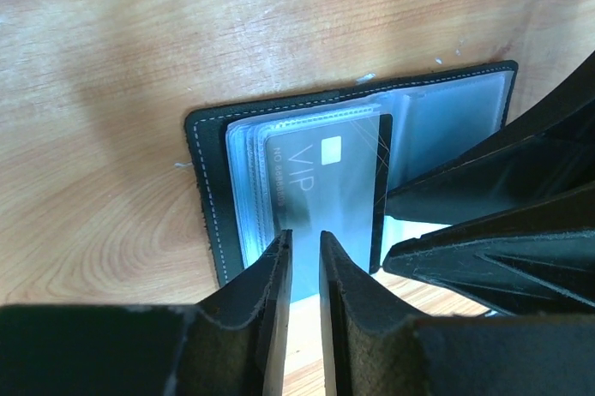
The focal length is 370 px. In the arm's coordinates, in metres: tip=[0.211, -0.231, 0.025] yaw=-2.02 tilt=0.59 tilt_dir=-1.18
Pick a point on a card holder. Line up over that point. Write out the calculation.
Card holder: pixel (444, 108)
Going straight down, the gripper lands at: (294, 224)
Offset right in the picture ≈ 0.074 m
Offset up in the picture ≈ 0.043 m
Picture right, in the arm's axes = (cos(yaw), sin(yaw)) = (cos(-2.02), sin(-2.02)) = (-0.434, -0.901)
Picture up, in the arm's axes = (-sin(yaw), cos(yaw)) = (0.901, -0.434)
Move = offset right × picture right + offset up × picture up = 0.074 × (-0.434, -0.901) + 0.043 × (0.901, -0.434) = (0.007, -0.085) m
New position = tip + move = (0.211, -0.231) + (0.007, -0.085) = (0.218, -0.316) m
Length of the move = √(0.007² + (-0.085)²) = 0.085 m
Lined up to begin with (within 0.02 m)? 0.085 ≥ 0.02, so no
